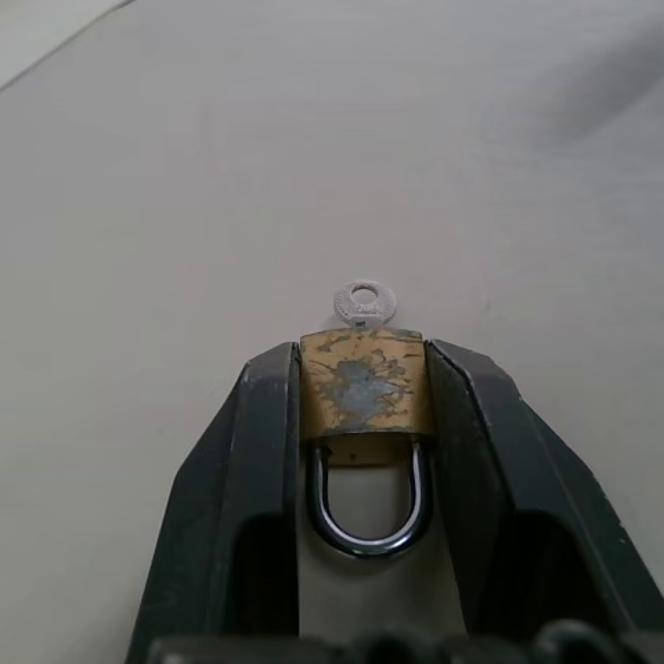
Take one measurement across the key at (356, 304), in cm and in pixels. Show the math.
True size ~ 1.3 cm
Edges: (334, 304), (396, 304)
Size in pixels = 396 - 334 = 62 px
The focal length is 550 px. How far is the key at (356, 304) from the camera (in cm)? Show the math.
Distance from the camera = focal length * true size / size in pixels = 550 * 1.3 / 62 = 11.5 cm
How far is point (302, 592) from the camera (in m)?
0.084
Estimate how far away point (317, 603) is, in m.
0.083
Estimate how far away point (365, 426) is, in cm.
8.5
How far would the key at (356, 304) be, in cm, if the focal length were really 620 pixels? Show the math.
Distance from the camera = focal length * true size / size in pixels = 620 * 1.3 / 62 = 13.0 cm
